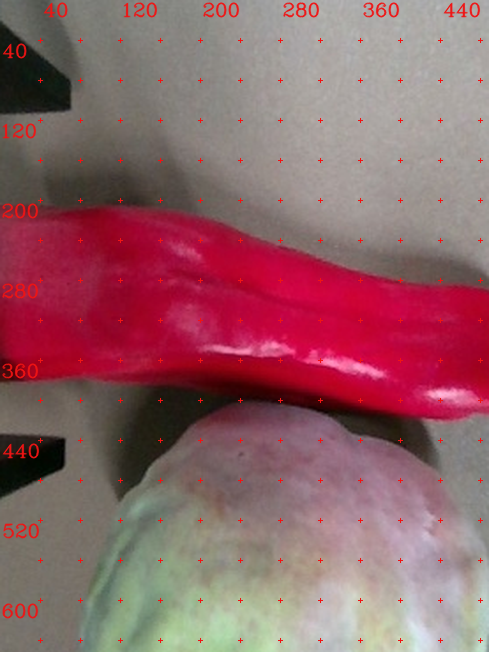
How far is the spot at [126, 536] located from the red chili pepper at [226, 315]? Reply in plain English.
Close to 4.2 cm.
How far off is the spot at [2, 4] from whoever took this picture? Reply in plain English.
Estimated at 16.3 cm.
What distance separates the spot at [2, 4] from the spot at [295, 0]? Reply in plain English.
About 7.1 cm, straight-line.
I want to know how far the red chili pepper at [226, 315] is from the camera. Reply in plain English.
It's 12.7 cm away.
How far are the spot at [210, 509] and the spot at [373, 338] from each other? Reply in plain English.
Just about 4.2 cm.
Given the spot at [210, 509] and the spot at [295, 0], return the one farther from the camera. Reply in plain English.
The spot at [295, 0] is the more distant one.
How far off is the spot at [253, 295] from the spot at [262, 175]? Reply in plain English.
Straight line: 3.7 cm.
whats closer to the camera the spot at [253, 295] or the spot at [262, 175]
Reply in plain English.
That's the spot at [253, 295].
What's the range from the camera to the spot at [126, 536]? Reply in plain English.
It's 11.8 cm away.
